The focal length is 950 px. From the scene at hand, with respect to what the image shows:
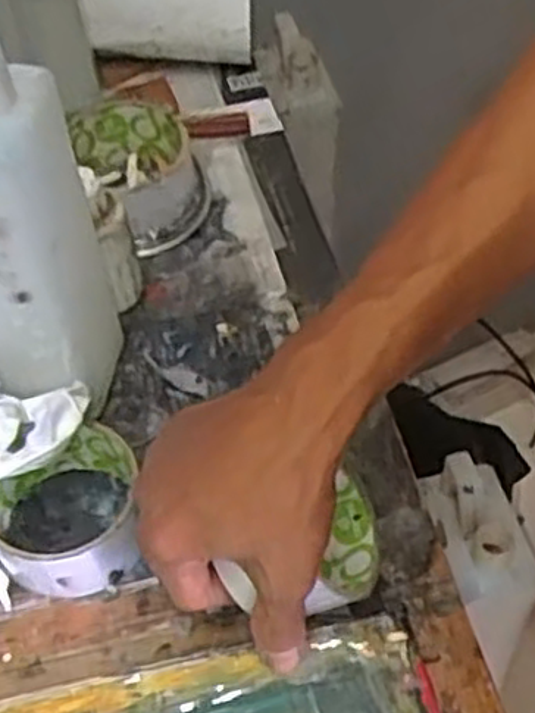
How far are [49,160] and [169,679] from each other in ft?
0.779

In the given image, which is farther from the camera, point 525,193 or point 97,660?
point 97,660

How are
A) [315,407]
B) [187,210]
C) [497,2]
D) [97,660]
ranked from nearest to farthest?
[315,407], [97,660], [187,210], [497,2]

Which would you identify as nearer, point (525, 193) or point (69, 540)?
point (525, 193)

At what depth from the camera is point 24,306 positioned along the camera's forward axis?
476mm

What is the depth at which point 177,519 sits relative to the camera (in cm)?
38.8

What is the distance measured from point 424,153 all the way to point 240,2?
53.8cm

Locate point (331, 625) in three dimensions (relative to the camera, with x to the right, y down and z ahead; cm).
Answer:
(3.0, 12.7, 43.6)

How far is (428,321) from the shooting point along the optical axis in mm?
378

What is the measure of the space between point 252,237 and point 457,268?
0.908ft

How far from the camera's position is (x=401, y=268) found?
380 mm

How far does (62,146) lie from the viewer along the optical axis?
1.462ft

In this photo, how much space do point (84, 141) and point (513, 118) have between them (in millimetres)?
346

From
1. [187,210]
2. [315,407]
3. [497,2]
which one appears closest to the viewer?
[315,407]

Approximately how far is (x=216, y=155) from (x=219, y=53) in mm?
83

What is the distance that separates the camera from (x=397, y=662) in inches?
16.82

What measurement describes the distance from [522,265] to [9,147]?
216 millimetres

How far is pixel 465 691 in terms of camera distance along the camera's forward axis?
449mm

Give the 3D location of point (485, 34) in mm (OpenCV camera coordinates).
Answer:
(247, -356, 1123)

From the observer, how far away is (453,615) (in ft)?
1.553

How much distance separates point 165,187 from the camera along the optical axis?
626 millimetres

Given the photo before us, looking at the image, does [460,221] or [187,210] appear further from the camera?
[187,210]

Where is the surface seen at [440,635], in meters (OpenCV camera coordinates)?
(0.088, 0.142, 0.467)
